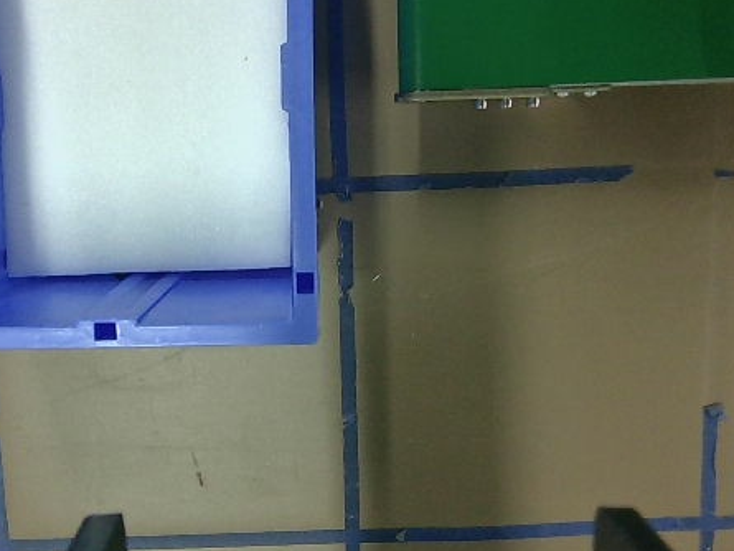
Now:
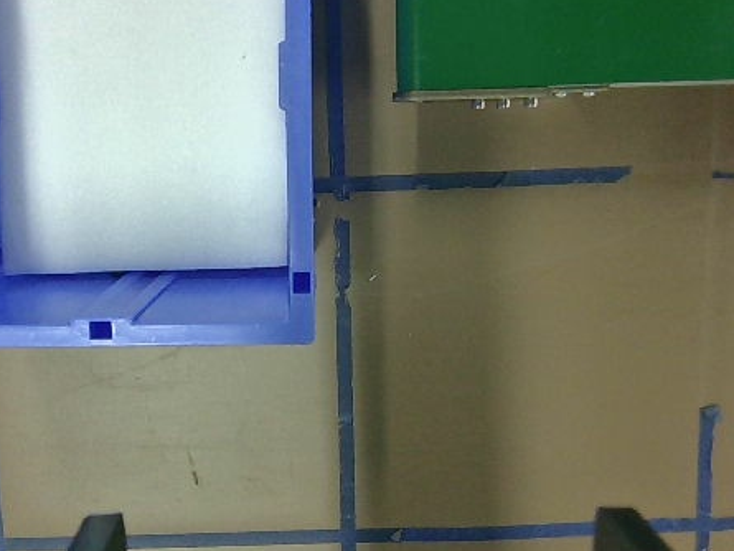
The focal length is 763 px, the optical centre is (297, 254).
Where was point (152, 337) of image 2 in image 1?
[156, 338]
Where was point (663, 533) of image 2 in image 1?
[666, 532]
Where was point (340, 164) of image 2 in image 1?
[343, 164]
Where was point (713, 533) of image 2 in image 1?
[718, 532]
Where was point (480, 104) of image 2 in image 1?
[482, 104]
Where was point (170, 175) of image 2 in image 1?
[173, 177]
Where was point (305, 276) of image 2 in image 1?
[309, 276]
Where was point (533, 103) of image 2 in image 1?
[535, 102]
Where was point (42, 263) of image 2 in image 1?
[46, 265]
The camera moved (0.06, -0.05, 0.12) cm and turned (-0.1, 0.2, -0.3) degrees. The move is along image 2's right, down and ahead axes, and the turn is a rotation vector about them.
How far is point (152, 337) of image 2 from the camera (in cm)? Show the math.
Match in image 1: (156, 338)
Lens distortion: small
Corrected for the turn = (156, 338) rotated by (0.1, -0.2, 0.3) degrees = (153, 336)
Parallax in x = 153 - 152 = 1 px, too small to triangulate
Depth by eye ~ 36.5 cm
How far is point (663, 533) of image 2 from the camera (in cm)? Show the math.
Match in image 1: (666, 532)
Lens distortion: small
Corrected for the turn = (666, 532) rotated by (0.1, -0.2, 0.3) degrees = (661, 532)
Parallax in x = 661 - 663 = -2 px, too small to triangulate
Depth by eye ~ 51.2 cm
